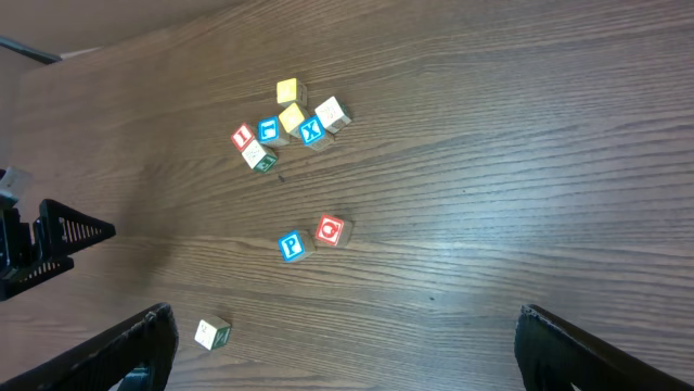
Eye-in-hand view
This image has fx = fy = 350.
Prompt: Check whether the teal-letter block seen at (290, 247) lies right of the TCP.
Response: No

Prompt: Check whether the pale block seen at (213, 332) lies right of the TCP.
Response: No

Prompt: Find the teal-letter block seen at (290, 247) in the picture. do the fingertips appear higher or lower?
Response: Lower

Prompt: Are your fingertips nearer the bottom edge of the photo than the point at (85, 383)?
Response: No

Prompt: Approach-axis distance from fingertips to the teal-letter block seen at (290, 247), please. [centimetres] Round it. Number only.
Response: 29

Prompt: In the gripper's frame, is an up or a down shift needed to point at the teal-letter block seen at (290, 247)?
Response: down

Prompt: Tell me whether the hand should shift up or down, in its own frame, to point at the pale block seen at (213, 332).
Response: down

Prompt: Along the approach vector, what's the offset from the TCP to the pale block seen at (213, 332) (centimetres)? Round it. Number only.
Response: 27

